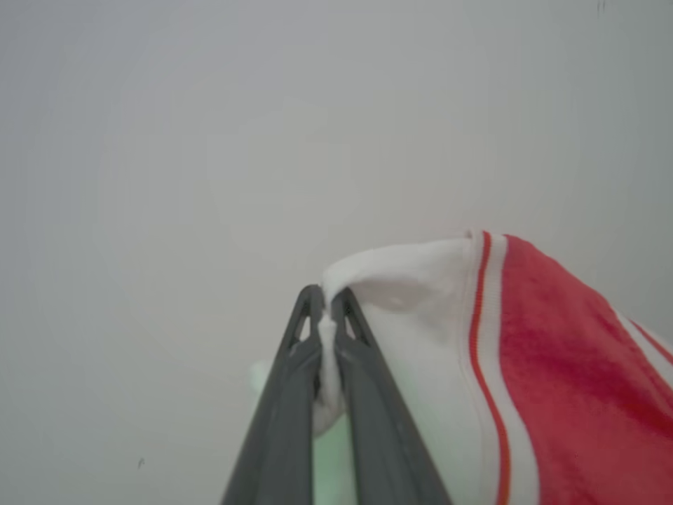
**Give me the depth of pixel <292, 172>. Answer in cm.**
22.3 centimeters

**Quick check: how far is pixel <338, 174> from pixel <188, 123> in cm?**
10.4 centimeters

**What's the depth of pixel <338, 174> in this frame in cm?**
22.4 centimeters

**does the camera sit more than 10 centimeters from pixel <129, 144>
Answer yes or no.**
Yes

